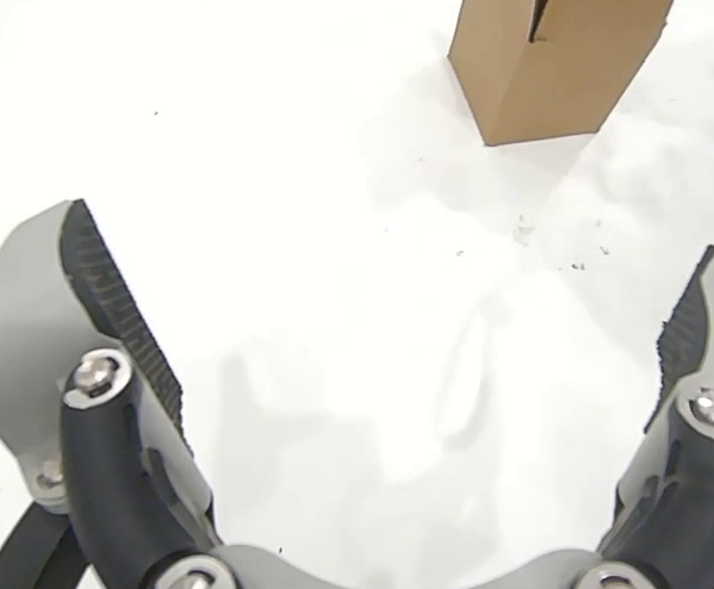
### Okay, the point at x=379, y=155 versus the brown carton at pixel x=540, y=62: which one's closer to the camera?
(A) the brown carton at pixel x=540, y=62 (B) the point at x=379, y=155
A

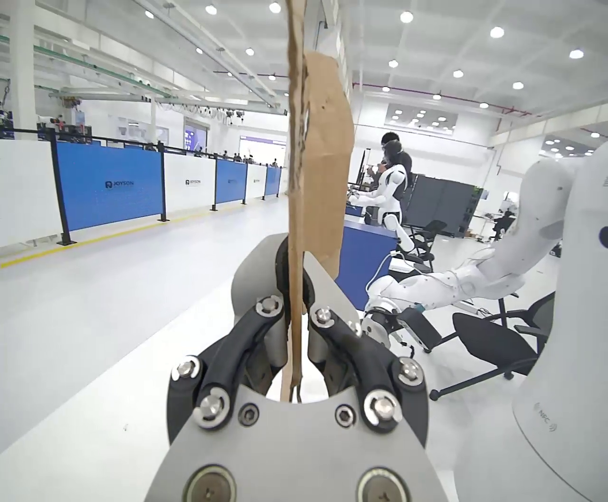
### Okay, the point at x=465, y=373 versus the point at x=138, y=95: which one's closer to the camera?
(A) the point at x=138, y=95 (B) the point at x=465, y=373
B

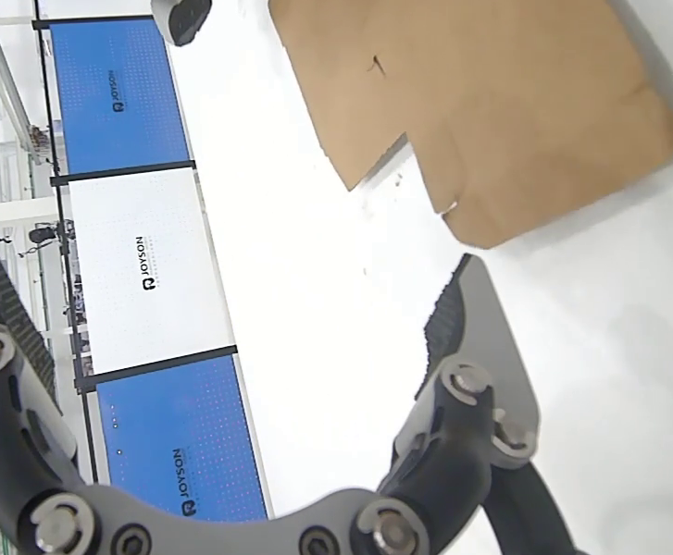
### Okay, the point at x=287, y=439 versus the point at x=218, y=181: which one's closer to the camera?
(A) the point at x=218, y=181 (B) the point at x=287, y=439
B

